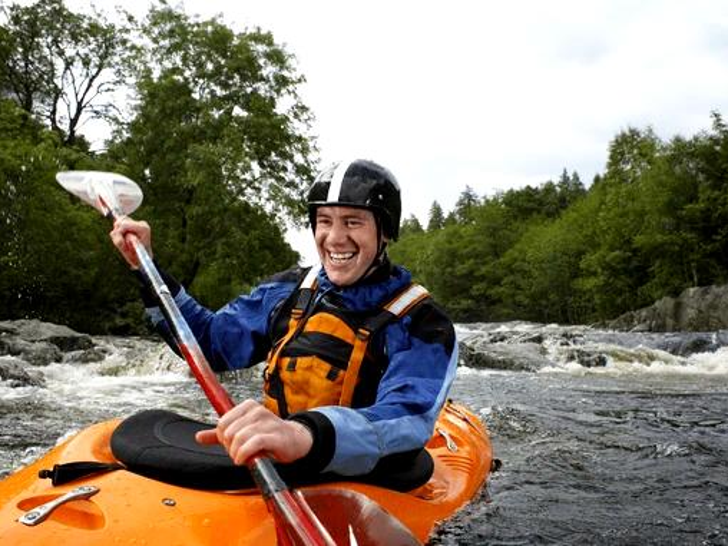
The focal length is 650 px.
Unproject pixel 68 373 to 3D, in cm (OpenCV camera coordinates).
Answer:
(-461, 156, 1006)

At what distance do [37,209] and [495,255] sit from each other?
43.6m

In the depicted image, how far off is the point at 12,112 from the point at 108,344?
8.25m

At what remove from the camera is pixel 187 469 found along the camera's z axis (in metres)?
2.11

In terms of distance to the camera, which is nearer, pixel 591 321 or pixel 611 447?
pixel 611 447

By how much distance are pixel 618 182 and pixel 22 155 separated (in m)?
34.3

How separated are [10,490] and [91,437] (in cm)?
44

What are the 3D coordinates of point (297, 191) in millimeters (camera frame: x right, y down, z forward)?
(-2117, -2593, 20580)

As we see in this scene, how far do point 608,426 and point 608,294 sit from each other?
29.5m

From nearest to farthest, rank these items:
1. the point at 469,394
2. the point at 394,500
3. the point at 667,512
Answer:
the point at 394,500
the point at 667,512
the point at 469,394

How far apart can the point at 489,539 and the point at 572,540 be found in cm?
45

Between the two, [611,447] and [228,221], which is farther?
[228,221]

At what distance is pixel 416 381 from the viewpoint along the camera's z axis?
7.80 feet

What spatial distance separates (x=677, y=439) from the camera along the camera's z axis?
5.49 metres

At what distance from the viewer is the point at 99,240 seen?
739 inches

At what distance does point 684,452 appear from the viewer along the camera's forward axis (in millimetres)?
5013

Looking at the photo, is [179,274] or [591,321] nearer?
[179,274]

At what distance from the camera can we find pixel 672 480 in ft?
14.0

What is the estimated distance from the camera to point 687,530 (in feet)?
11.0

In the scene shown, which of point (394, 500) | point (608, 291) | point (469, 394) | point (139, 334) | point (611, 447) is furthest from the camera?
point (608, 291)

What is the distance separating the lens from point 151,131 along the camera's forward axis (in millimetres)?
20003

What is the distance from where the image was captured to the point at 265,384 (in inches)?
110

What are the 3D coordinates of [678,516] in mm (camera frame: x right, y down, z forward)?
(1716, 1329, 3551)
